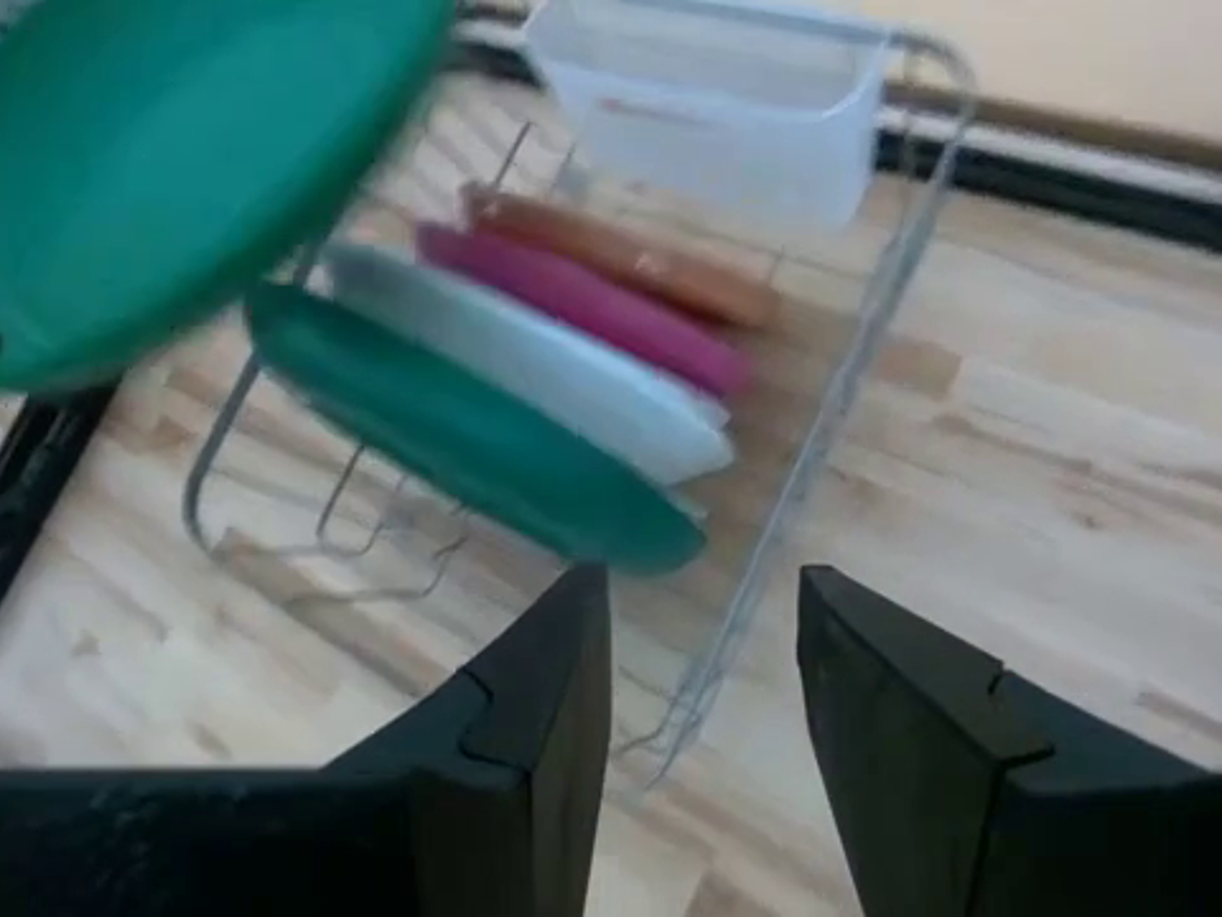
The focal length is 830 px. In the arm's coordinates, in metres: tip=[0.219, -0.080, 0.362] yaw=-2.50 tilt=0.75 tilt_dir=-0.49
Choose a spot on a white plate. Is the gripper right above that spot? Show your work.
White plate: pixel (637, 416)
Spot straight below the gripper: (903, 694)
Offset right in the image ≈ -0.081 m
Offset up in the image ≈ 0.103 m
Image right, in the arm's axes = (cos(yaw), sin(yaw)) = (cos(-2.50), sin(-2.50)) = (-0.801, -0.598)
Image up, in the arm's axes = (-sin(yaw), cos(yaw)) = (0.598, -0.801)
Move = offset right · image right + offset up · image up = -0.081 · (-0.801, -0.598) + 0.103 · (0.598, -0.801) = (0.126, -0.034) m
Goal = tip + move = (0.219, -0.080) + (0.126, -0.034) = (0.345, -0.114) m
Distance to move = √(0.126² + (-0.034)²) = 0.131 m
Lined up (within 0.02 m)? 0.131 ≥ 0.02, so no
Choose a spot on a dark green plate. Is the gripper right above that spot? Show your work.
Dark green plate: pixel (423, 411)
Spot straight below the gripper: (903, 694)
Offset right in the image ≈ -0.148 m
Offset up in the image ≈ 0.097 m
Image right, in the arm's axes = (cos(yaw), sin(yaw)) = (cos(-2.50), sin(-2.50)) = (-0.801, -0.598)
Image up, in the arm's axes = (-sin(yaw), cos(yaw)) = (0.598, -0.801)
Move = offset right · image right + offset up · image up = -0.148 · (-0.801, -0.598) + 0.097 · (0.598, -0.801) = (0.177, 0.011) m
Goal = tip + move = (0.219, -0.080) + (0.177, 0.011) = (0.396, -0.069) m
Distance to move = √(0.177² + 0.011²) = 0.177 m
Lined up (within 0.02 m)? 0.177 ≥ 0.02, so no
